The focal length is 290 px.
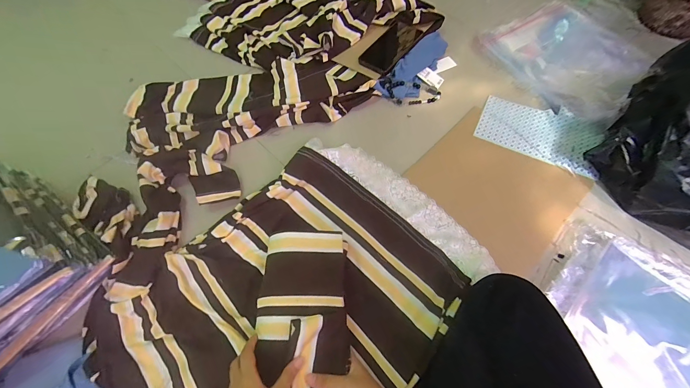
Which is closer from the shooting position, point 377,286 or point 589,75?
point 377,286

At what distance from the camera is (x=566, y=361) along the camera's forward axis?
356 millimetres

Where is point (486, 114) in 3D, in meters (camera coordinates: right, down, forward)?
(0.288, -0.161, 0.600)

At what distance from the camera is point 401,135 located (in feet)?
2.027

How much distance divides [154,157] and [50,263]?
231mm

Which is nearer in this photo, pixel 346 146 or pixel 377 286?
pixel 377 286

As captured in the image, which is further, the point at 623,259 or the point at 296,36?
the point at 296,36

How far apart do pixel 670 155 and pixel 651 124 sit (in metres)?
0.050

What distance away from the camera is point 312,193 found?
53.3 centimetres

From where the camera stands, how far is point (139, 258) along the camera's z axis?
1.567 ft

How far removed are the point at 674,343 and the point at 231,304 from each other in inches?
25.95

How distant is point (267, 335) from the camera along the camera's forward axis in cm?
39.6

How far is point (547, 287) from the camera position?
46.0 centimetres

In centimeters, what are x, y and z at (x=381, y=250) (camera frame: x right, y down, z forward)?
(6.1, 9.3, 48.7)

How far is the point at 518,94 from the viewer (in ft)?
2.053

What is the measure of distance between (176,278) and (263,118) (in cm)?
33.3

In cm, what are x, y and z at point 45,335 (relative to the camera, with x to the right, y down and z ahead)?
(-46.0, 21.7, 45.2)

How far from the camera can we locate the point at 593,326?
0.466m

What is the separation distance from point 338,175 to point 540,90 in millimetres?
468

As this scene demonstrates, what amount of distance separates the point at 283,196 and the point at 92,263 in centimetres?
29.2

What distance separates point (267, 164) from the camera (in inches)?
22.98
